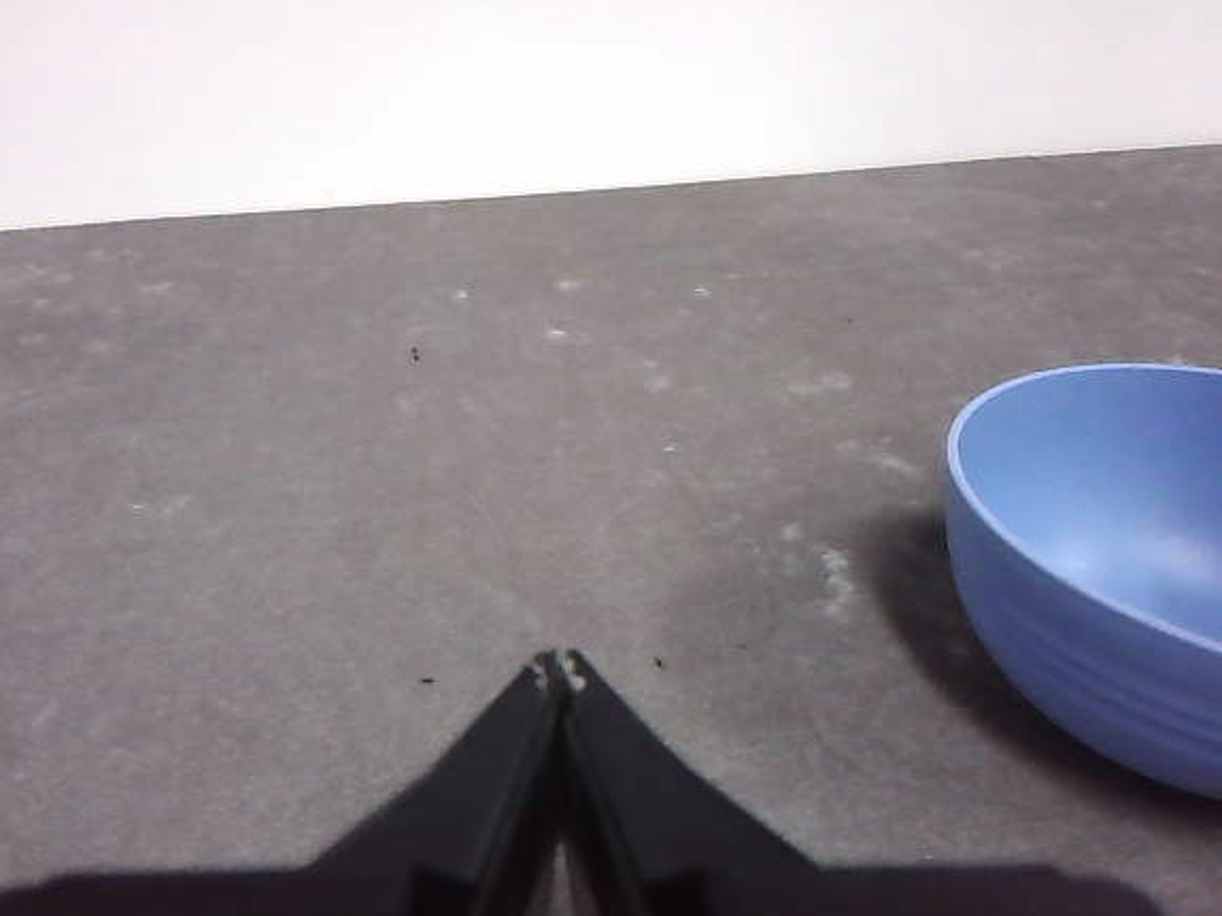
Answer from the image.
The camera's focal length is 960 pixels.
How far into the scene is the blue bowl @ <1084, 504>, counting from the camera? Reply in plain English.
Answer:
Somewhere near 12.8 inches.
